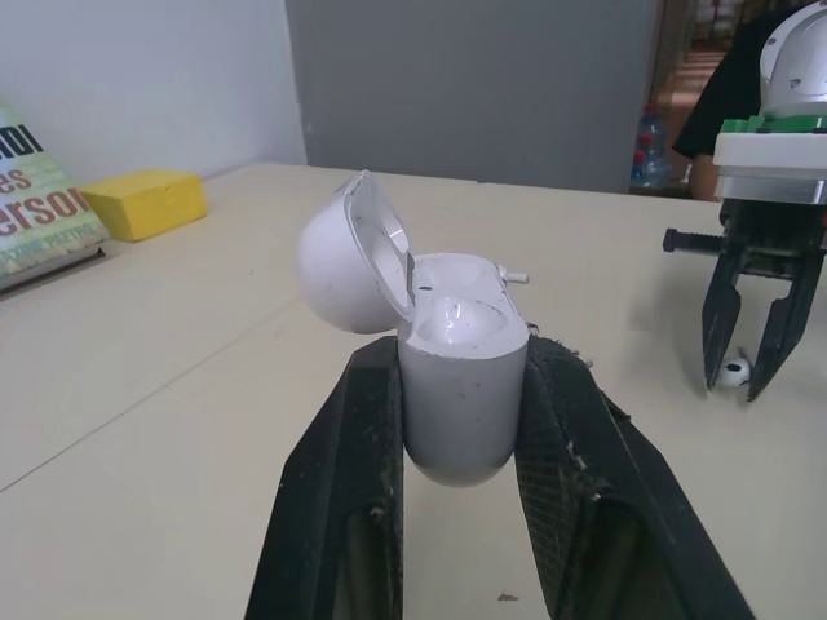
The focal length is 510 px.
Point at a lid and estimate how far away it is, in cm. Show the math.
Location: (354, 257)
Endpoints: (328, 206), (385, 329)
Apparent size = √((385 - 328)² + (329 - 206)²) = 136 px
Real size ≈ 2.2 cm
Distance from the camera = focal length · real size / apparent size = 510 · 2.2 / 136 = 8.2 cm
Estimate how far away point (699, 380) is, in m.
0.27
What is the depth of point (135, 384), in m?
0.31
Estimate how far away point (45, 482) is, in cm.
24.3
